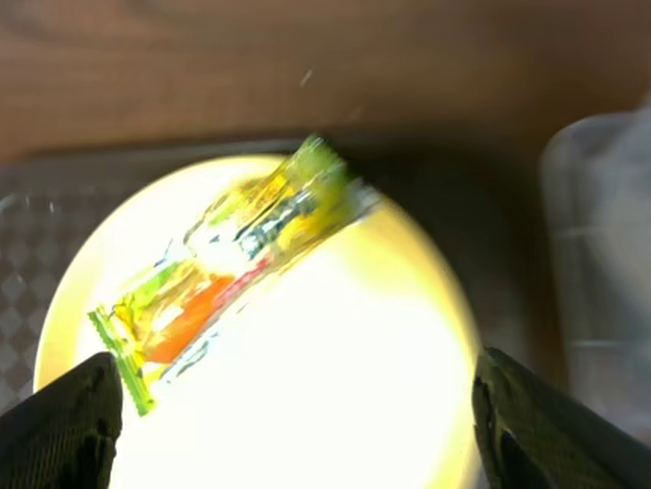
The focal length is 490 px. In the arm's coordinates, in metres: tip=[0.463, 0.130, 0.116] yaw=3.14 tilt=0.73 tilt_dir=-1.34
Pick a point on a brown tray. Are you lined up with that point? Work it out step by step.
Brown tray: pixel (28, 211)
Spot straight below the gripper: (344, 372)
Offset right in the image ~ -0.166 m
Offset up in the image ~ 0.079 m
Image right, in the arm's axes = (cos(yaw), sin(yaw)) = (cos(3.14), sin(3.14)) = (-1.000, 0.002)
Image up, in the arm's axes = (-sin(yaw), cos(yaw)) = (-0.002, -1.000)
Move = offset right * image right + offset up * image up = -0.166 * (-1.000, 0.002) + 0.079 * (-0.002, -1.000) = (0.166, -0.079) m
Goal = tip + move = (0.463, 0.130) + (0.166, -0.079) = (0.629, 0.051) m
Length of the move = sqrt(0.166**2 + (-0.079)**2) = 0.184 m
Lined up (within 0.02 m)? 0.184 >= 0.02, so no
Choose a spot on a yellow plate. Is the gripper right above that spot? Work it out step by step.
Yellow plate: pixel (320, 403)
Spot straight below the gripper: (344, 372)
Offset right in the image ~ -0.011 m
Offset up in the image ~ -0.013 m
Image right, in the arm's axes = (cos(yaw), sin(yaw)) = (cos(3.14), sin(3.14)) = (-1.000, 0.002)
Image up, in the arm's axes = (-sin(yaw), cos(yaw)) = (-0.002, -1.000)
Move = offset right * image right + offset up * image up = -0.011 * (-1.000, 0.002) + (-0.013) * (-0.002, -1.000) = (0.011, 0.013) m
Goal = tip + move = (0.463, 0.130) + (0.011, 0.013) = (0.474, 0.143) m
Length of the move = sqrt(0.011**2 + 0.013**2) = 0.017 m
Lined up (within 0.02 m)? 0.017 < 0.02, so yes
